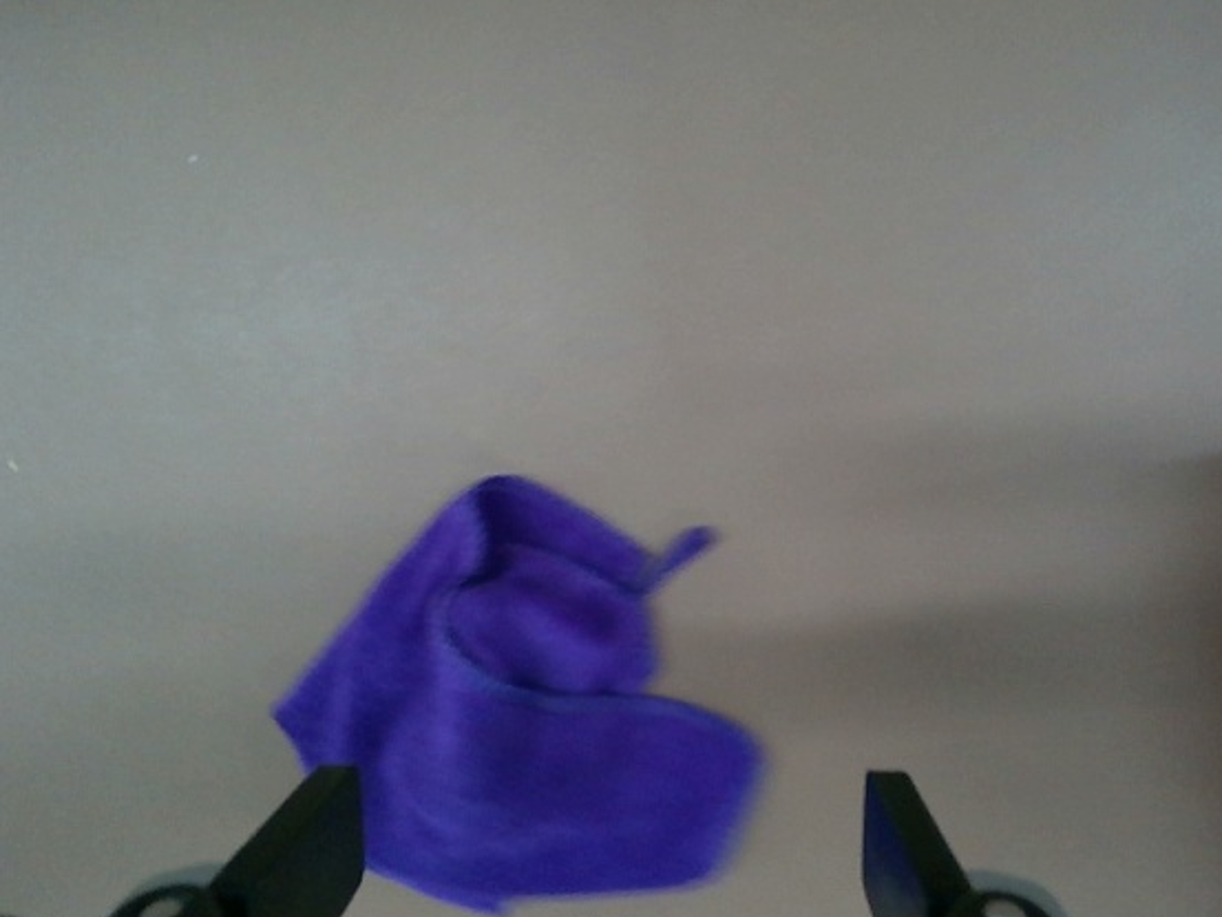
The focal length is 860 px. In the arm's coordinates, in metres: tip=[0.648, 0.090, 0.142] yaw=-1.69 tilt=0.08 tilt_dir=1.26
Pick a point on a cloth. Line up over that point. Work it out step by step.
Cloth: pixel (478, 688)
Spot straight below the gripper: (675, 599)
Error right in the picture ~ -0.061 m
Error up in the picture ~ -0.018 m
Picture right, in the arm's axes = (cos(yaw), sin(yaw)) = (cos(-1.69), sin(-1.69)) = (-0.119, -0.993)
Picture up, in the arm's axes = (-sin(yaw), cos(yaw)) = (0.993, -0.119)
Move = error right * picture right + error up * picture up = -0.061 * (-0.119, -0.993) + (-0.018) * (0.993, -0.119) = (-0.011, 0.063) m
Target = tip + move = (0.648, 0.090) + (-0.011, 0.063) = (0.637, 0.153) m
Length of the move = sqrt((-0.011)**2 + 0.063**2) = 0.064 m
Lined up to begin with (within 0.02 m)? 0.064 >= 0.02, so no
